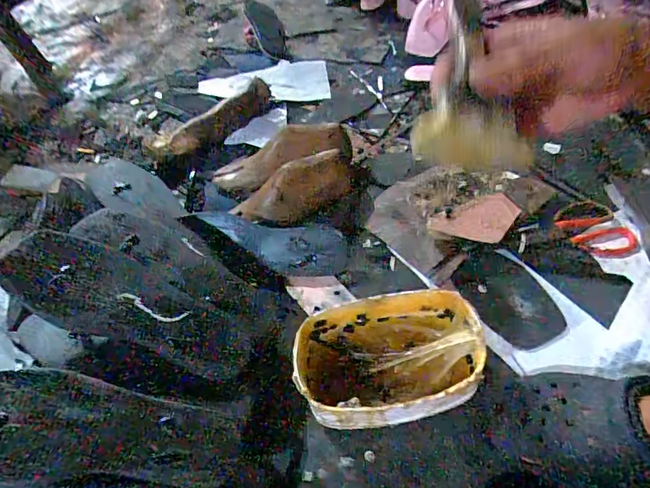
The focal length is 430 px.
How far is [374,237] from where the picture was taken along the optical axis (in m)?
0.64

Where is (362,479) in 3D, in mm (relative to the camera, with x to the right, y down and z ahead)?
(41, 255, 464)

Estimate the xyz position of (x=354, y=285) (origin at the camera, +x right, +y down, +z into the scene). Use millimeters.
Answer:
(42, 58, 603)

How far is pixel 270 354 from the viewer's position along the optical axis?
547 mm

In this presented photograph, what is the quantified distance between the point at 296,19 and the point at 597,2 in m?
1.03

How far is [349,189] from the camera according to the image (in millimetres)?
672

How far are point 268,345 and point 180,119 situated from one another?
0.55 m

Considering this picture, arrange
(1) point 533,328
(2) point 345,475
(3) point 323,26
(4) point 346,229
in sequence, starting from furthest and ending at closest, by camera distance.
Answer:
(3) point 323,26 → (4) point 346,229 → (1) point 533,328 → (2) point 345,475

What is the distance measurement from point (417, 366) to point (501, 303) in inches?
6.20

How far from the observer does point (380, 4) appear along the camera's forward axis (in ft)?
3.44

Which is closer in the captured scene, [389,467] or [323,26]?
[389,467]

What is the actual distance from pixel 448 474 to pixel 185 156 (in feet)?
2.03

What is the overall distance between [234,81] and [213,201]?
1.017 ft

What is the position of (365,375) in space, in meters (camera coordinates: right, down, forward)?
(0.047, 0.152, 0.495)

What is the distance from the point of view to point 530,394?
0.48 metres

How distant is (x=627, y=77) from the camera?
0.55m

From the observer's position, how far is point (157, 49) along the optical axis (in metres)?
1.02

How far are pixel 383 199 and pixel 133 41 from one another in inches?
31.05

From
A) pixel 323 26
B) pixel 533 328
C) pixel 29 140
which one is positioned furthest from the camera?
pixel 323 26

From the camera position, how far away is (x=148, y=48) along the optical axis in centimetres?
102.2

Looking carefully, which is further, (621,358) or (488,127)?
(488,127)

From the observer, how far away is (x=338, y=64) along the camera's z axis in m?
0.93

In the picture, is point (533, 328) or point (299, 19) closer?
point (533, 328)
